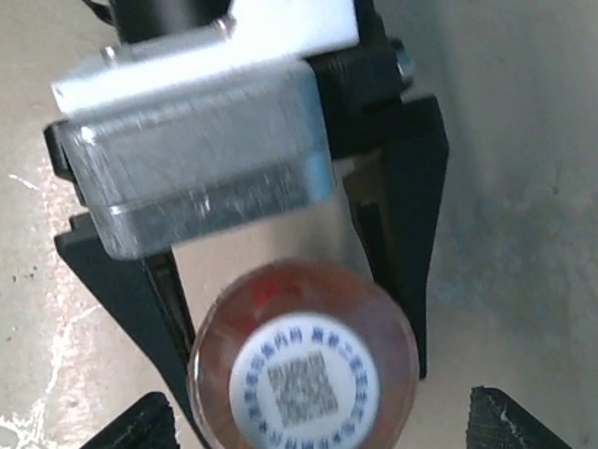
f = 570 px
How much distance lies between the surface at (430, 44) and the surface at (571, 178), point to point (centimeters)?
~10.9 cm
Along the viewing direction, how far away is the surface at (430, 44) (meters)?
I'd say 0.326 m.
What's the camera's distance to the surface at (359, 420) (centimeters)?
I'd say 13.7 cm.
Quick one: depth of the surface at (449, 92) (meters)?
I'd estimate 0.321 m.
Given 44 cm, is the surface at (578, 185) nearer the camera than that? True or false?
true
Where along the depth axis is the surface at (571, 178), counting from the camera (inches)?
The depth is 12.2 in.
